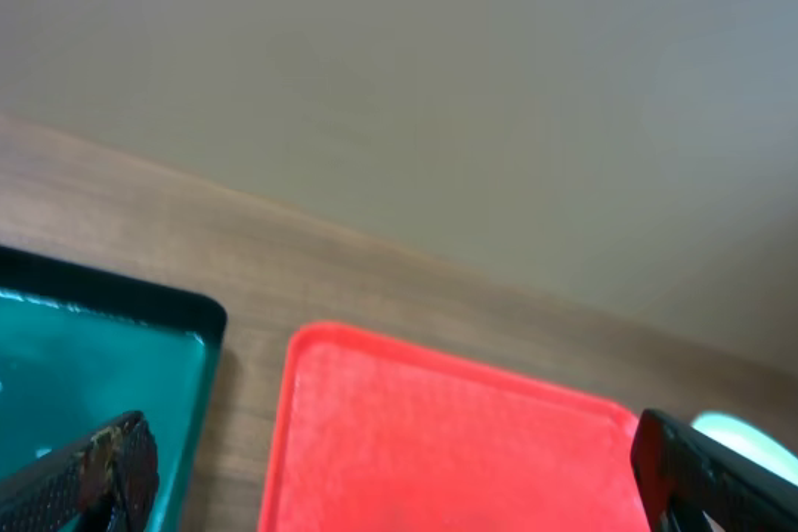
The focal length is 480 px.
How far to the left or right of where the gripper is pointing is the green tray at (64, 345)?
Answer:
22.9 cm left
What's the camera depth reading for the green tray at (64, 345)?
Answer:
33.0 cm
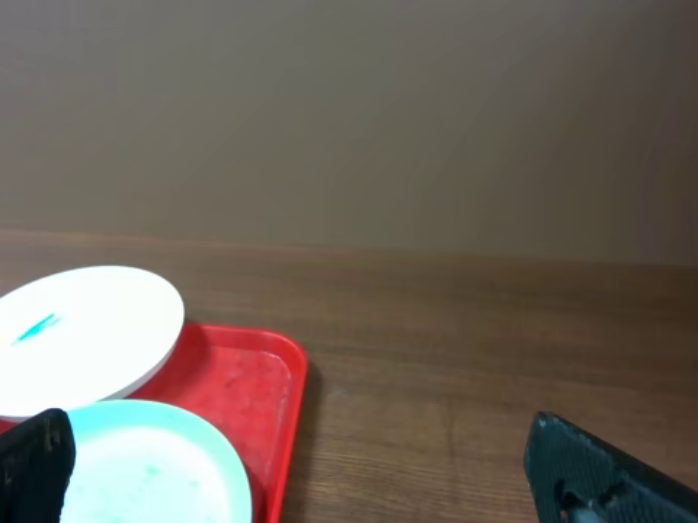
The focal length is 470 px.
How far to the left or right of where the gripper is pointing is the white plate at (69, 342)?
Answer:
20.5 cm left
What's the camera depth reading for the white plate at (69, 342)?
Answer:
41.5 cm
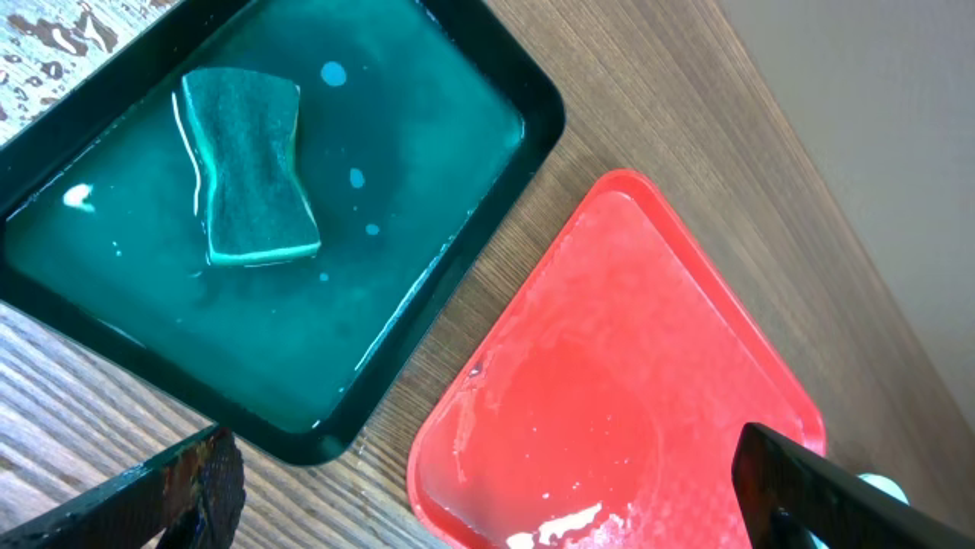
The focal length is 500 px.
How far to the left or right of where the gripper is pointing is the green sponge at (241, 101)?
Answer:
11.9 cm left
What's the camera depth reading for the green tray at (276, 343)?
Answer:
26.7 cm
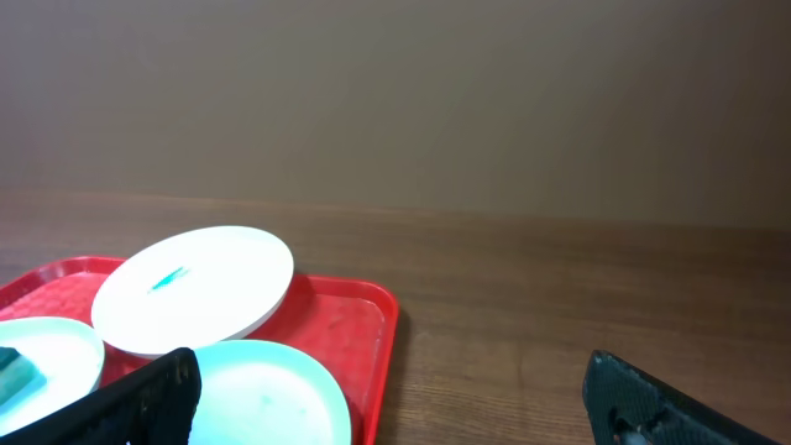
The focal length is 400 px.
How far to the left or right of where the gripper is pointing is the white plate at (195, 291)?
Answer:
20.5 cm left
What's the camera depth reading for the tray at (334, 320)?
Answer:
38.7 cm
